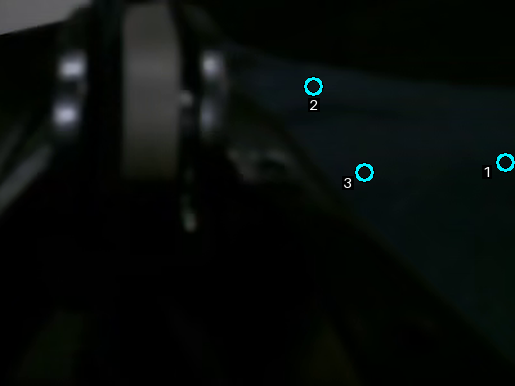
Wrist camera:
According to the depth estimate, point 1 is 274 millimetres from the camera.
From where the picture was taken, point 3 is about 284 millimetres away.
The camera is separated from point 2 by 329 millimetres.
